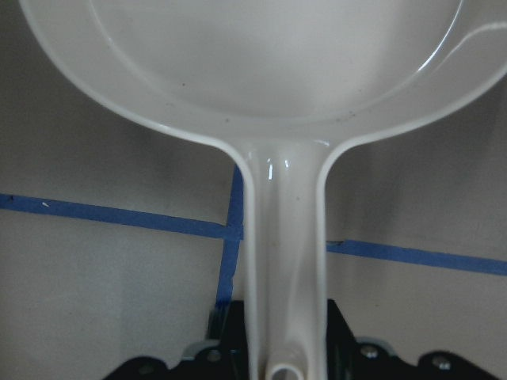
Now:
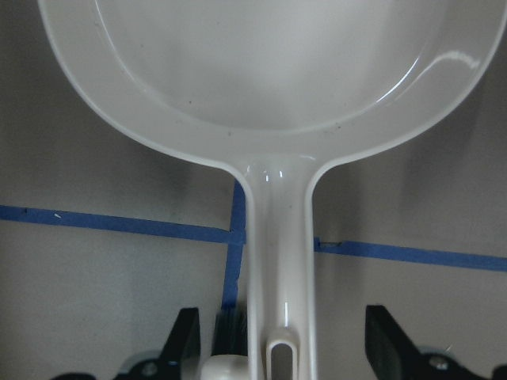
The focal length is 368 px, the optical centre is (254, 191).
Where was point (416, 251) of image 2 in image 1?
[418, 252]
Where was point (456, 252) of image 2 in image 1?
[460, 254]
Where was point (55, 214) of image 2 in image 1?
[43, 203]
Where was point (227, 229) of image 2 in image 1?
[224, 223]
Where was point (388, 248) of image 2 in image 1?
[390, 248]
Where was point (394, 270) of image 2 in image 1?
[395, 271]
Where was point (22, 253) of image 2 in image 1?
[7, 243]
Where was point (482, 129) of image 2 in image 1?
[493, 128]
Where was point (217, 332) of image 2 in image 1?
[210, 330]
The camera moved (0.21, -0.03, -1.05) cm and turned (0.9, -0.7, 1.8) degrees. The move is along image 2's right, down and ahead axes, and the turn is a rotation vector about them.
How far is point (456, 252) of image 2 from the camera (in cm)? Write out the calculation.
Match in image 1: (460, 254)
Lens distortion: small
Without the rotation = (460, 254) rotated by (-0.9, 0.7, -1.8) degrees = (469, 254)
Shift in x = 469 - 456 = 13 px
Pixels from centre = 469 - 254 = 215 px
Depth = (focal length * move right - pixels from centre * move ahead) / shift = (368 * 0.21 - 215 * (-1.05)) / 13 = (77.28 - (-225.75)) / 13 = 303.03 / 13 = 23.3 cm
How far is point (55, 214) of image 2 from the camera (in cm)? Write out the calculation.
Match in image 1: (43, 203)
Lens distortion: small
Without the rotation = (43, 203) rotated by (-0.9, 0.7, -1.8) degrees = (49, 215)
Shift in x = 49 - 55 = -6 px, too small to triangulate
Depth by eye: about 24.2 cm
